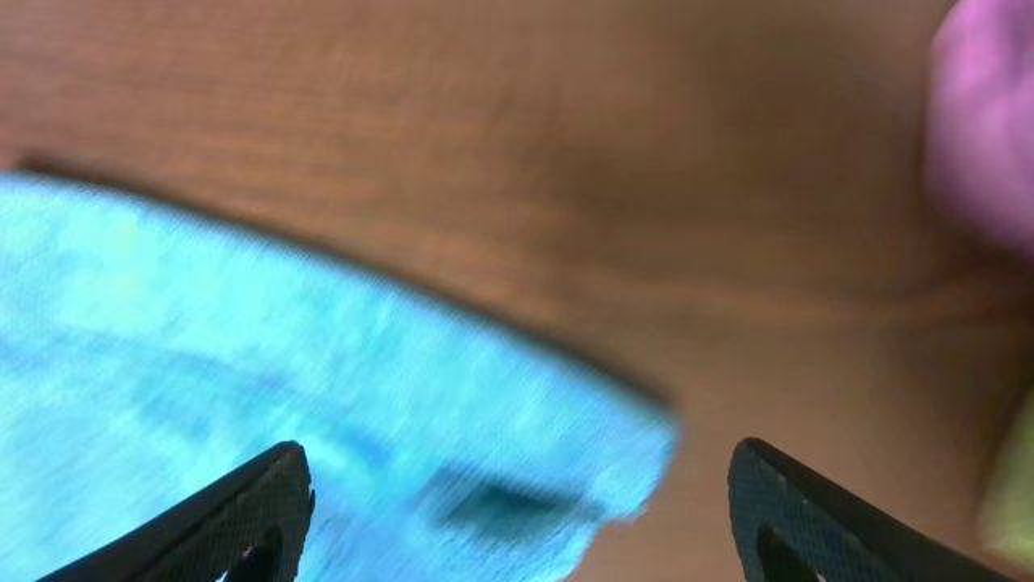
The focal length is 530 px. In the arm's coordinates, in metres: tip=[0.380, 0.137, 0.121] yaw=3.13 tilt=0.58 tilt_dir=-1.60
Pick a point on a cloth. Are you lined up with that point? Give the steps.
Cloth: at (202, 341)
Going straight down, the gripper lands at: (508, 416)
Error right in the picture ≈ -0.132 m
Error up in the picture ≈ 0.030 m
Picture right, in the arm's axes = (cos(yaw), sin(yaw)) = (cos(3.13), sin(3.13)) = (-1.000, 0.012)
Picture up, in the arm's axes = (-sin(yaw), cos(yaw)) = (-0.012, -1.000)
Move = error right × picture right + error up × picture up = -0.132 × (-1.000, 0.012) + 0.030 × (-0.012, -1.000) = (0.132, -0.032) m
Target = tip + move = (0.380, 0.137) + (0.132, -0.032) = (0.512, 0.105) m
Distance to move = √(0.132² + (-0.032)²) = 0.136 m
Lined up (within 0.02 m)? 0.136 ≥ 0.02, so no
